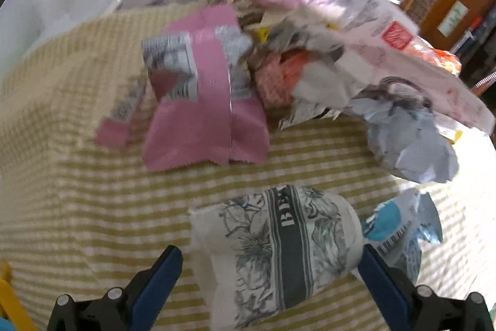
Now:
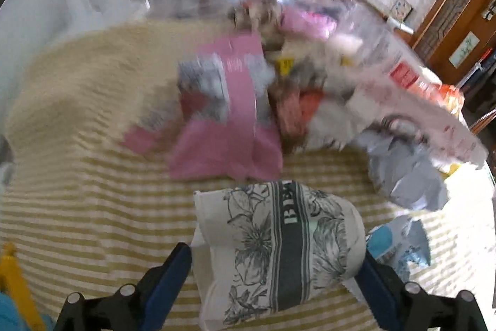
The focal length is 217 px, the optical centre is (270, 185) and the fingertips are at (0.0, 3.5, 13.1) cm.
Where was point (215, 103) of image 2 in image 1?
[184, 80]
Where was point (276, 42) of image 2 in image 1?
[254, 14]
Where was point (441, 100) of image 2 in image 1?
[439, 63]
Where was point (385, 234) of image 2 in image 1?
[392, 211]
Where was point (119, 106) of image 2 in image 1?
[91, 102]
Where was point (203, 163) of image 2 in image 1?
[180, 149]
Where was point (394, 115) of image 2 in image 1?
[391, 78]
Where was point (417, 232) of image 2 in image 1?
[426, 207]
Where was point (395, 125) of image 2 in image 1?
[394, 89]
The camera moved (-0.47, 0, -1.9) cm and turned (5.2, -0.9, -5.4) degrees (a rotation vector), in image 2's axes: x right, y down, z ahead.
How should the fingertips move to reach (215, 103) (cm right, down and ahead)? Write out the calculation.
Same point in image 1: (184, 80)
Lens distortion: too large to triangulate
Depth ≈ 11.6 cm
Right of the camera ≈ -3.2 cm
Down from the camera ≈ -4.7 cm
From the fingertips = (right, down, depth) - fingertips = (-3.2, -4.7, 11.6) - (0.0, 3.5, 13.1) = (-3.2, -8.2, -1.5) cm
Between the fingers? no
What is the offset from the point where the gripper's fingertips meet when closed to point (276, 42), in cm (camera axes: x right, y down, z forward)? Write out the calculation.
Same point in image 1: (254, 14)
Lens distortion: too large to triangulate
Depth ≈ 21.9 cm
Right of the camera ≈ 0.7 cm
Down from the camera ≈ -17.2 cm
From the fingertips = (right, down, depth) - fingertips = (0.7, -17.2, 21.9) - (0.0, 3.5, 13.1) = (0.7, -20.7, 8.8) cm
Between the fingers? no
